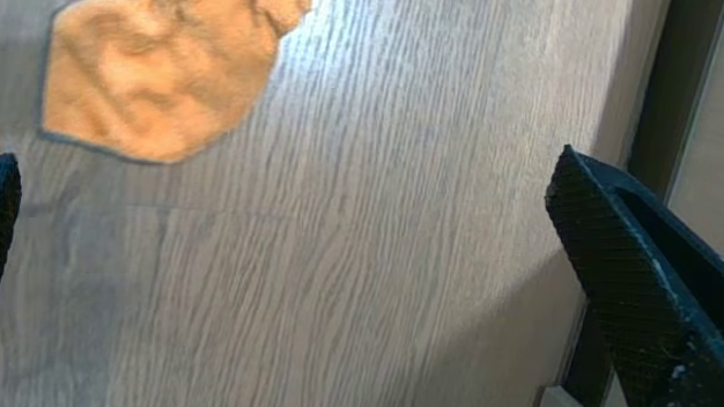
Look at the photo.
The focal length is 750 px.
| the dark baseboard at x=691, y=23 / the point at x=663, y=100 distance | 5.7 cm |
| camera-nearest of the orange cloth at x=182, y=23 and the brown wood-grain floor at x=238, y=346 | The orange cloth |
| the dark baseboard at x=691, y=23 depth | 57.9 cm |
